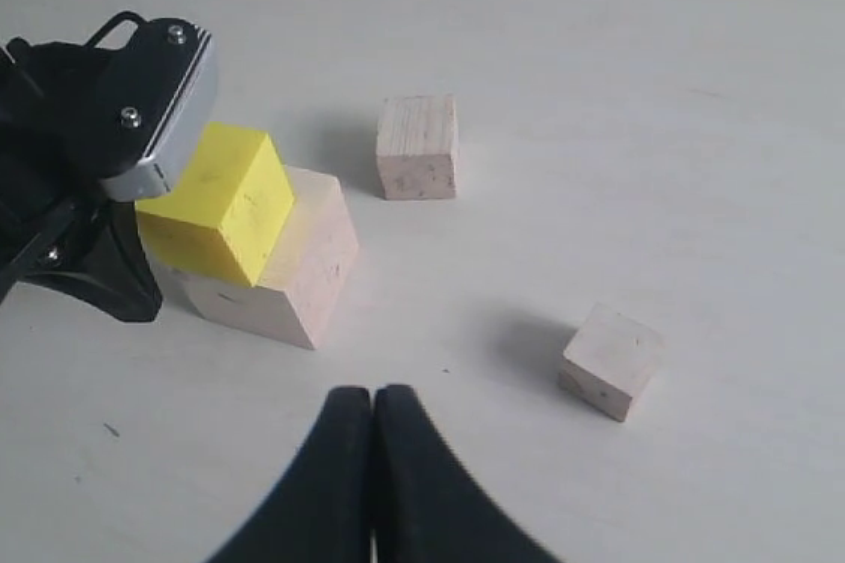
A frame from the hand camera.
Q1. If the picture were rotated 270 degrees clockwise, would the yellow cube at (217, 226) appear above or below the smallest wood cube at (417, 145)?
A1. below

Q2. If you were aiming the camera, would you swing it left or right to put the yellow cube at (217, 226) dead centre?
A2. left

